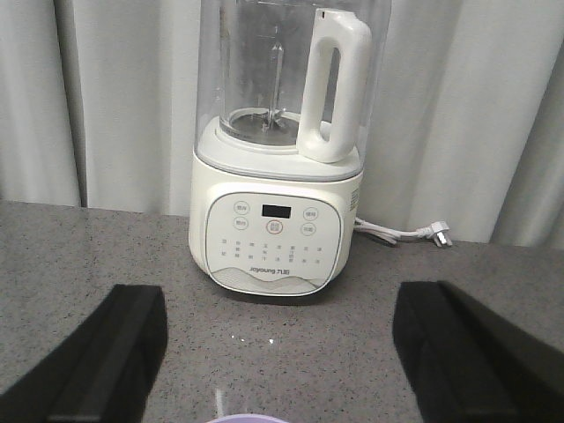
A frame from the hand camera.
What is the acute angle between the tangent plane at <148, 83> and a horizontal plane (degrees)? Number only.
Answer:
88
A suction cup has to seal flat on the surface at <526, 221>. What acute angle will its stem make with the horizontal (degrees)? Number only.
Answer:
3
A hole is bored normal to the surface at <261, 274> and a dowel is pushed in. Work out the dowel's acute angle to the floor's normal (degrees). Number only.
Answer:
89
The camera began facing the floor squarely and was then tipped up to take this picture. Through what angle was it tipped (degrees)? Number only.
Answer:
60
